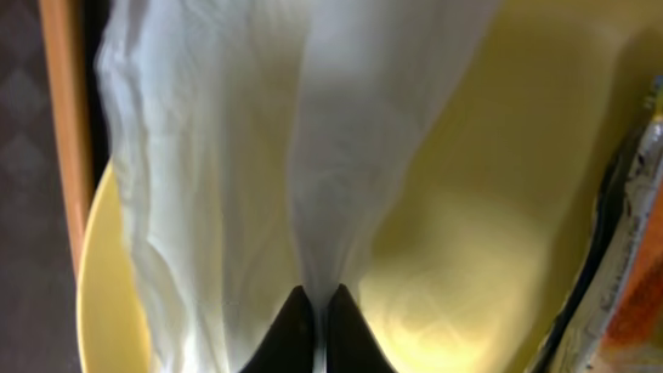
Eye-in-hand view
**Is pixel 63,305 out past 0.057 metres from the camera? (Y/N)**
Y

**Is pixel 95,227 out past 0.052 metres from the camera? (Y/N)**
Y

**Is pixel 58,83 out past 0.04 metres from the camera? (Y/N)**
Y

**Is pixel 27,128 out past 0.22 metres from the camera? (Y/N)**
N

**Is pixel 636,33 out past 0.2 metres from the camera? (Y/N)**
N

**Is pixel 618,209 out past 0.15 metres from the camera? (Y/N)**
N

